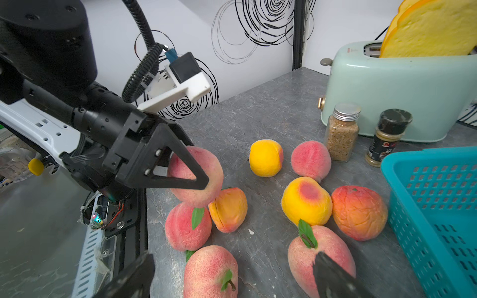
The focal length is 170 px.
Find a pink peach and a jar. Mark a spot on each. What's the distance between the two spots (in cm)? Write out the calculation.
Pink peach: pixel (310, 154), depth ≈ 30.8 cm
Jar: pixel (341, 127), depth ≈ 31.5 cm
Offset in the image plane ≈ 7.8 cm
Depth offset = 31.5 - 30.8 = 0.7 cm
Distance = √(offset in the image plane² + depth offset²) = √(7.8² + 0.7²) = 7.8 cm
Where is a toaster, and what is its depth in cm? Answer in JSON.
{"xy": [428, 86], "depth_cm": 28.4}
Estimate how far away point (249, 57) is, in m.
0.692
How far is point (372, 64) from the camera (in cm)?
30.6
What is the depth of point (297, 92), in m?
0.601
